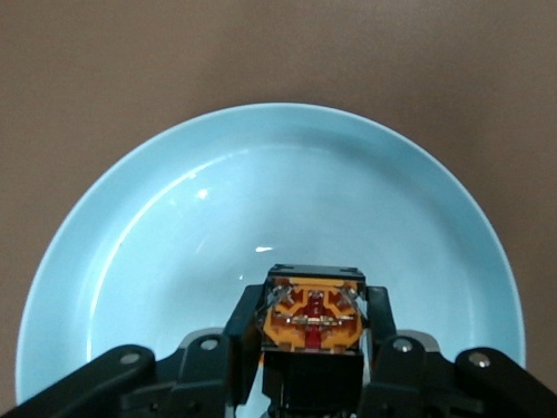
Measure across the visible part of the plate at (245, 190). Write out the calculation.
True size ≈ 17.1 cm
Edges: (42, 260), (490, 227)
Apparent size = √((490 - 42)² + (260 - 227)²) = 449 px
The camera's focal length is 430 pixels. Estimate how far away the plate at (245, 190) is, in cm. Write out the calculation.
Depth = focal length · true size / apparent size = 430 · 17.1 / 449 = 16.4 cm
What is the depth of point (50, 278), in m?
0.161
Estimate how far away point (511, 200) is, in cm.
19.7
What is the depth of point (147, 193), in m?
0.175
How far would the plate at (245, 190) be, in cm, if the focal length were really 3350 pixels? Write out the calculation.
Depth = focal length · true size / apparent size = 3350 · 17.1 / 449 = 127.6 cm
